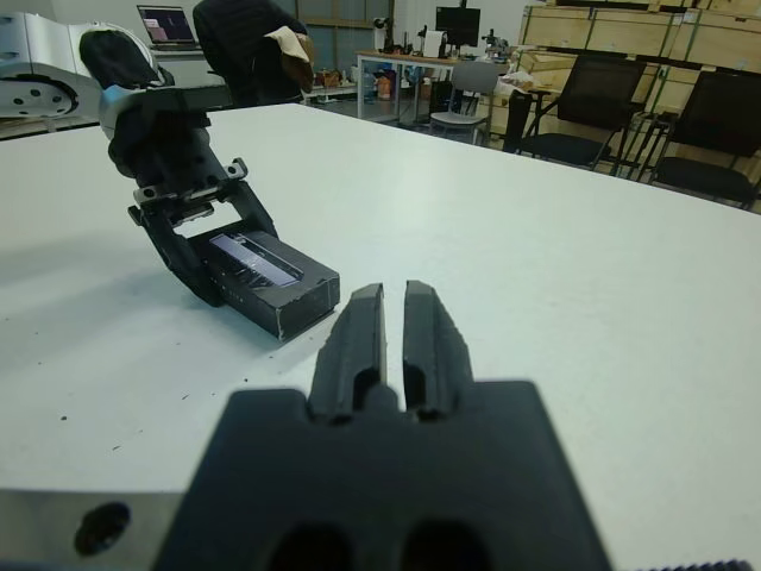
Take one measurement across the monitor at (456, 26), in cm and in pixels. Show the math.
True size ~ 39.1 cm
Edge pixels: (436, 26), (478, 26)
Size in the image = 478 - 436 = 42 px
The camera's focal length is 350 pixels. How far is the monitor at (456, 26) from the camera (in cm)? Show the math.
Depth = focal length * true size / size in the image = 350 * 39.1 / 42 = 325.8 cm
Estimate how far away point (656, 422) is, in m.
0.191
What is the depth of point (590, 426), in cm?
18.8
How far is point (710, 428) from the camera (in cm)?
18.9
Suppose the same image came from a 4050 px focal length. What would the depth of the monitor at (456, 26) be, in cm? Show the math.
Depth = focal length * true size / size in the image = 4050 * 39.1 / 42 = 3770.4 cm
